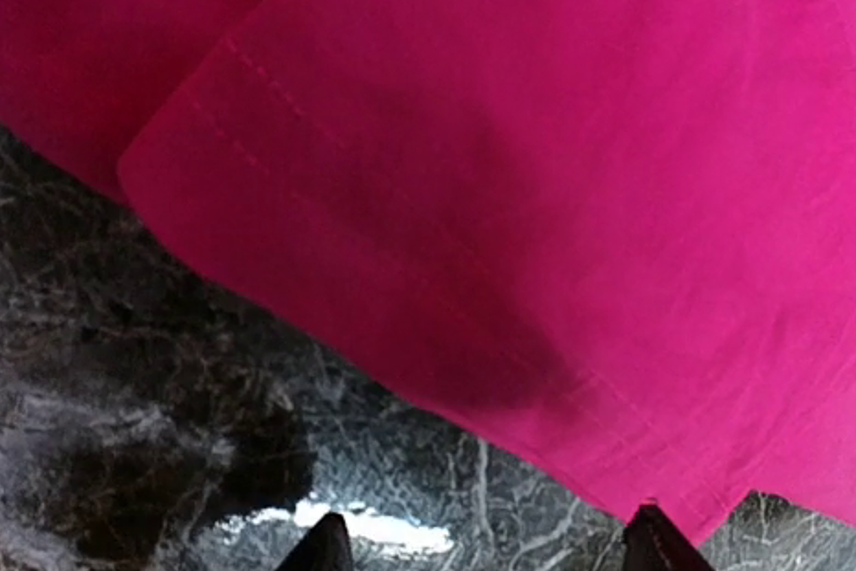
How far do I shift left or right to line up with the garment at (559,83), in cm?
1.0 cm right
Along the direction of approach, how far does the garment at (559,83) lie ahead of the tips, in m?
0.033 m
